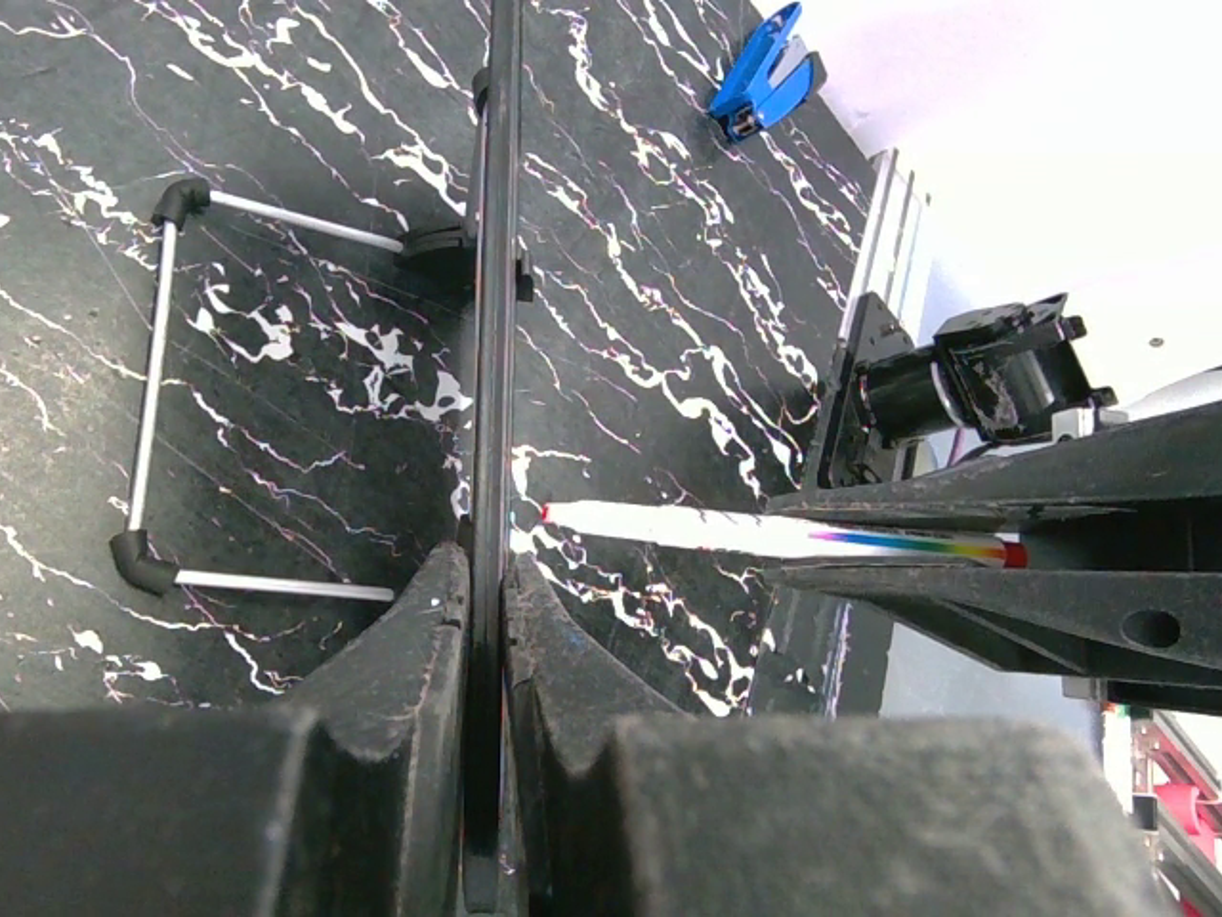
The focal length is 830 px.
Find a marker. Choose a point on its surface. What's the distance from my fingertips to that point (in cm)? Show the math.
Where the fingertips would meet: at (483, 565), depth ≈ 14.9 cm
Marker: at (676, 526), depth ≈ 20.3 cm
Forward = object depth − fingertip depth = 20.3 − 14.9 = 5.4 cm
Right of the fingertips ≈ 4.6 cm
Down from the fingertips ≈ -0.3 cm
Total distance = √(forward² + right² + down²) = √(5.4² + 4.6² + (-0.3)²) = 7.1 cm
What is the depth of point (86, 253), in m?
0.296
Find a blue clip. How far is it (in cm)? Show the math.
Pixel: (778, 75)
Opposite edges: (744, 48), (796, 108)
Span in pixels = √((796 − 744)² + (108 − 48)²) = 79 px
Real span ≈ 5.7 cm
Distance = focal length × real span / span in pixels = 830 × 5.7 / 79 = 59.9 cm
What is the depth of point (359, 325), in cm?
36.0
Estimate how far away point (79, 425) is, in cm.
28.1
